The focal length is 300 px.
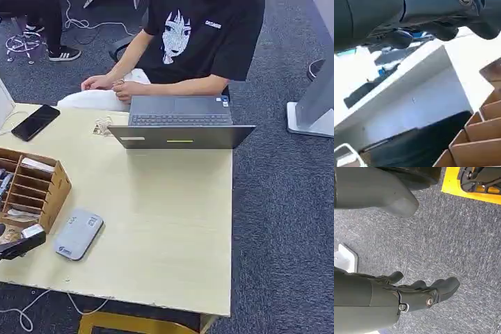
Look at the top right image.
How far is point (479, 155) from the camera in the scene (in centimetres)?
22.3

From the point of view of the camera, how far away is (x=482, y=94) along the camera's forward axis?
47.9 cm

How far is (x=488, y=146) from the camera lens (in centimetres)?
21.1

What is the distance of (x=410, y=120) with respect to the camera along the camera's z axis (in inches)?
36.52

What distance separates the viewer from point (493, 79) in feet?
0.797

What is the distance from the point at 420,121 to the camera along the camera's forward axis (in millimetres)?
883

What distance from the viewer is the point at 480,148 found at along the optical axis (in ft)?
0.726
